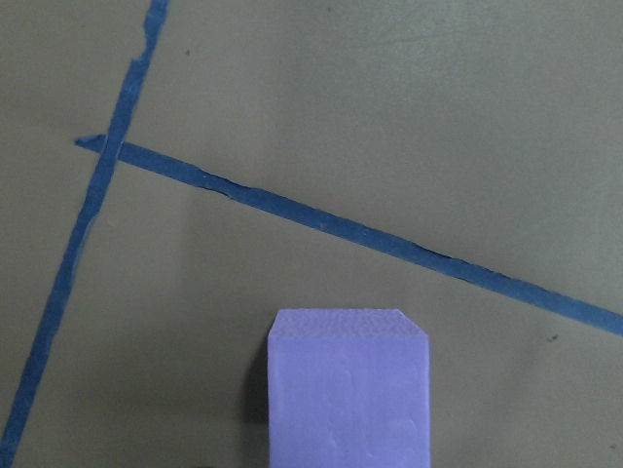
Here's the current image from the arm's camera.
the surface at column 443, row 250 range from camera ... 22.8 cm.
3D dist the surface at column 101, row 452 to the surface at column 235, row 266 ... 11.8 cm.
the surface at column 101, row 452 rearward offset from the surface at column 425, row 385 ... 6.8 cm.
Distance (the surface at column 606, row 356, the surface at column 389, row 120) ... 16.3 cm.
the surface at column 389, row 120 camera range ... 22.7 cm.
depth to the surface at column 235, row 266 ... 22.8 cm.
the surface at column 482, row 362 depth (from camera) ... 22.8 cm.
d(the surface at column 443, row 250, the surface at column 425, row 385) ... 8.4 cm.
